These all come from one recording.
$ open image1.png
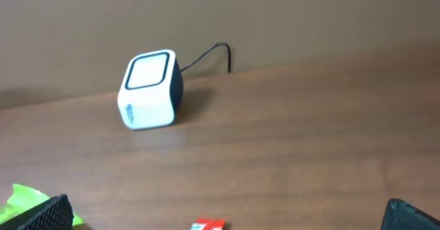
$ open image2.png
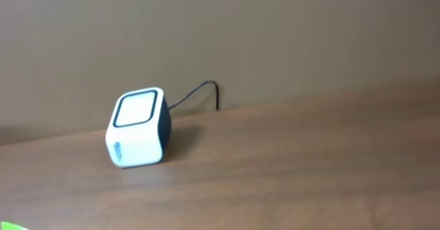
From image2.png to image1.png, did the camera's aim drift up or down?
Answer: Down.
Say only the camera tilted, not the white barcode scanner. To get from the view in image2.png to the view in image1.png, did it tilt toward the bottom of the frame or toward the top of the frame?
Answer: Toward the bottom of the frame.
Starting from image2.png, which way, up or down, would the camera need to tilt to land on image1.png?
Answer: Down.
